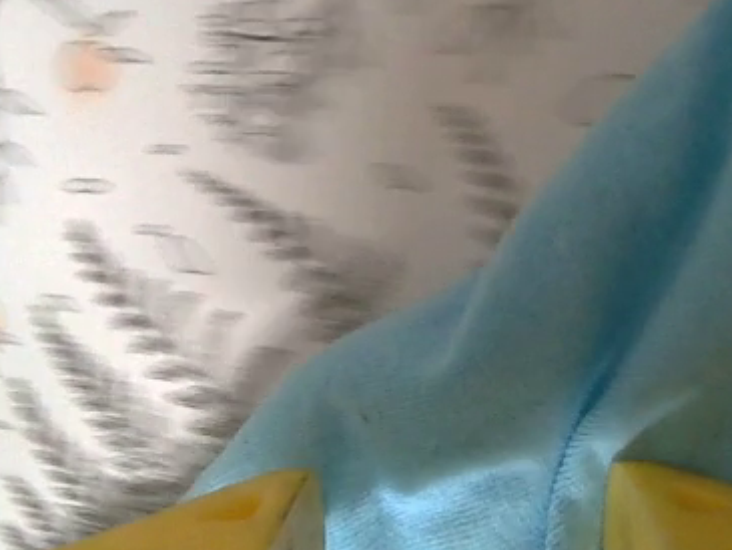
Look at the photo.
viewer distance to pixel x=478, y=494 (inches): 3.8
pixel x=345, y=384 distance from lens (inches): 4.0
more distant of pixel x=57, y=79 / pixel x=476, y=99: pixel x=57, y=79
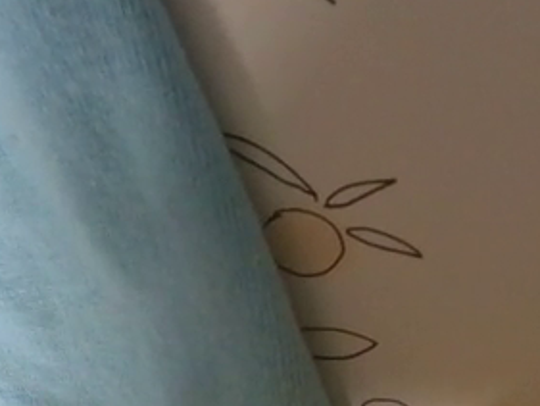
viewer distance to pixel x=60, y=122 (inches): 2.8
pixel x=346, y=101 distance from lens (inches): 2.5
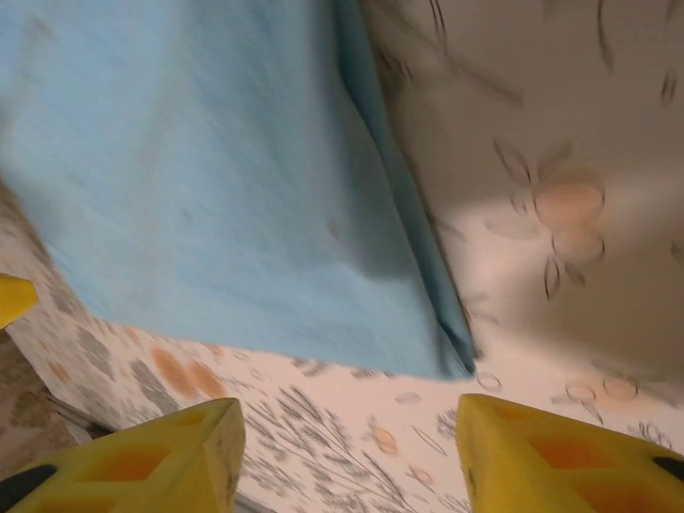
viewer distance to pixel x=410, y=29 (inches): 3.3
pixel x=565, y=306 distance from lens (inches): 3.7
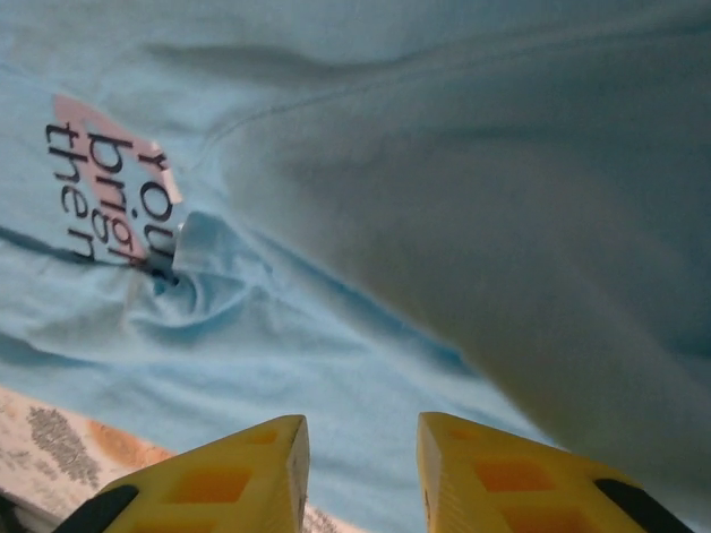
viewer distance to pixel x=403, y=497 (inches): 6.2
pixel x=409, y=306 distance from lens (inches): 3.7
